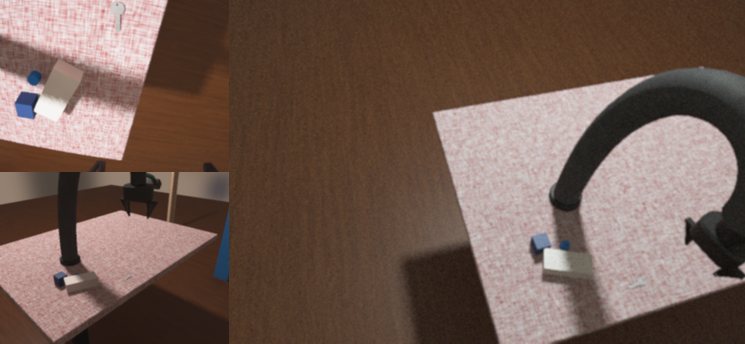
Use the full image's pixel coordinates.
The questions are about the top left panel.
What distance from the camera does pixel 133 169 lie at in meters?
1.697

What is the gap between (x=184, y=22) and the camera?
954 millimetres

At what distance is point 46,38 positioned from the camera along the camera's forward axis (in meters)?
0.350

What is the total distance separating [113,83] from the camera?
395 mm

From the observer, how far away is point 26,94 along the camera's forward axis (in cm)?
41.8

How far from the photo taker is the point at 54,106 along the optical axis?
395 mm

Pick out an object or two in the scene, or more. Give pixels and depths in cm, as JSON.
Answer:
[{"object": "key", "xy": [117, 13], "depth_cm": 31.4}, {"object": "cube", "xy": [26, 105], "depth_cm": 39.4}, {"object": "block", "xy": [58, 89], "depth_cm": 37.2}, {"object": "cap", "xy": [34, 78], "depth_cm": 38.1}]

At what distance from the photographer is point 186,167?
1633mm

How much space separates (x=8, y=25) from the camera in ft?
1.110
